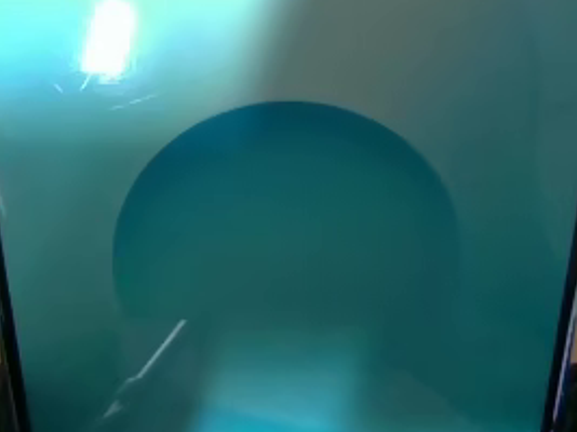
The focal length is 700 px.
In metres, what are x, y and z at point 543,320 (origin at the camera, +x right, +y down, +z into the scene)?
(0.031, 0.013, 0.087)

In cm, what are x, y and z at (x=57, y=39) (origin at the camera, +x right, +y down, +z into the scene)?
(-2.4, -1.8, 7.2)

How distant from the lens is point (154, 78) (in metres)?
0.074

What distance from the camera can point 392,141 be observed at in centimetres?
7.7

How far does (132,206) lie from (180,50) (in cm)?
1.9

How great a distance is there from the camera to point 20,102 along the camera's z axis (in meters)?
0.074

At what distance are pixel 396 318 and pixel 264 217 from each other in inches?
0.81

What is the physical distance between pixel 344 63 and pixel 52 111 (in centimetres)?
3.2

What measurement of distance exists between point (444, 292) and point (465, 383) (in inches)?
0.52

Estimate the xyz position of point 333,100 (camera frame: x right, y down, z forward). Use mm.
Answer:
(5, -13, 75)

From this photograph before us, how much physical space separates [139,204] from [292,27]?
0.086ft

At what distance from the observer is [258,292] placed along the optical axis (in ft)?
0.275

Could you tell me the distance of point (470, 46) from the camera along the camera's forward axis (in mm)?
73

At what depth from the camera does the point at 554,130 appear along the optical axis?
7.7cm

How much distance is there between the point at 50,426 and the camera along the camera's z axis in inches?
3.55

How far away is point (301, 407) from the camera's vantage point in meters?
0.090

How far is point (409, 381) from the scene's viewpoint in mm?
89

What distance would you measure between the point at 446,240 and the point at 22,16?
0.173 feet
